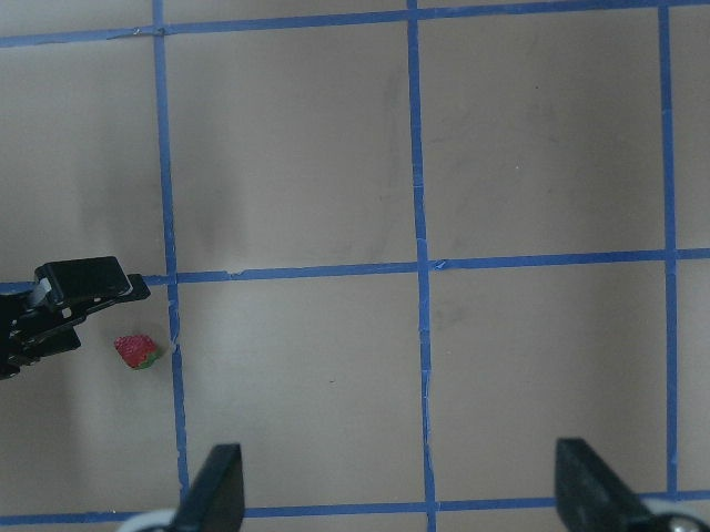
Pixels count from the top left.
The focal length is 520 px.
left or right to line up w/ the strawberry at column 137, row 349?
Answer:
left
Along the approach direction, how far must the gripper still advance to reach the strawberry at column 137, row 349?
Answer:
12.2 inches
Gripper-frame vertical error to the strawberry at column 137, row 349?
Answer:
2.0 inches down
